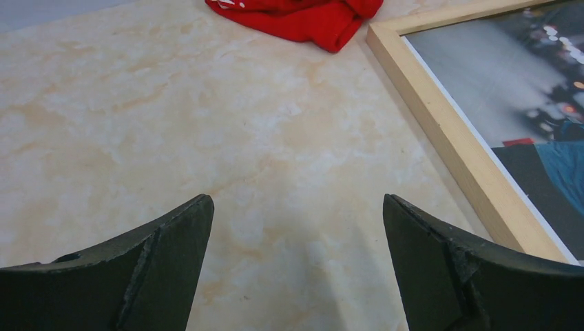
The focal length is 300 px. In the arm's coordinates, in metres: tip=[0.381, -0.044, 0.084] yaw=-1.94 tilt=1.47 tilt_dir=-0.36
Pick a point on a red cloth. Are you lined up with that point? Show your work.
Red cloth: pixel (323, 22)
Spot straight below the gripper: (304, 249)
Gap right in the image ≈ 0.024 m
Gap up in the image ≈ 0.221 m
Image right, in the arm's axes = (cos(yaw), sin(yaw)) = (cos(-1.94), sin(-1.94)) = (-0.361, -0.933)
Image up, in the arm's axes = (-sin(yaw), cos(yaw)) = (0.933, -0.361)
Move = gap right × image right + gap up × image up = 0.024 × (-0.361, -0.933) + 0.221 × (0.933, -0.361) = (0.198, -0.102) m
Target = tip + move = (0.381, -0.044) + (0.198, -0.102) = (0.579, -0.146) m
Distance to move = √(0.198² + (-0.102)²) = 0.223 m
Lined up (within 0.02 m)? 0.223 ≥ 0.02, so no
